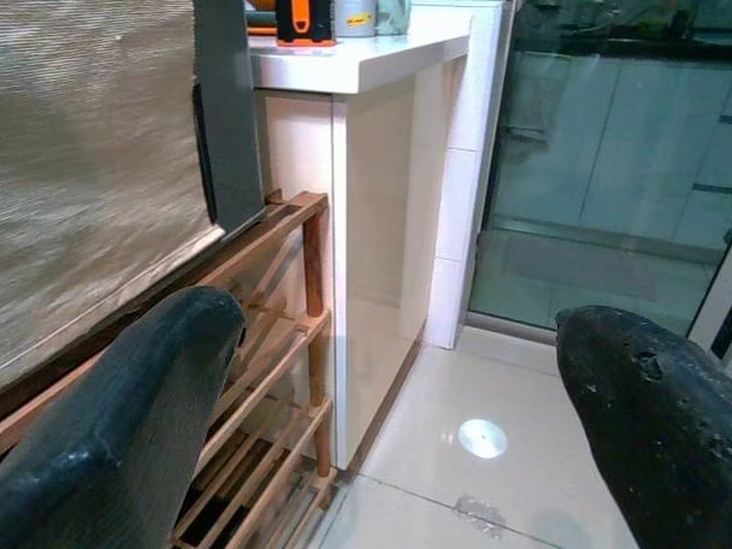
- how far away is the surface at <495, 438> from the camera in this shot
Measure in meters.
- around 1.06 meters
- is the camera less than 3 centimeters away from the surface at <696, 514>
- nope
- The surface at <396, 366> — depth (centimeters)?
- around 108 centimeters
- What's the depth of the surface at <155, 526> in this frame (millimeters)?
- around 70 millimeters
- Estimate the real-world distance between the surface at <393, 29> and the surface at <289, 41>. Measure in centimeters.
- around 32 centimeters
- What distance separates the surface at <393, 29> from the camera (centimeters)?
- around 92 centimeters
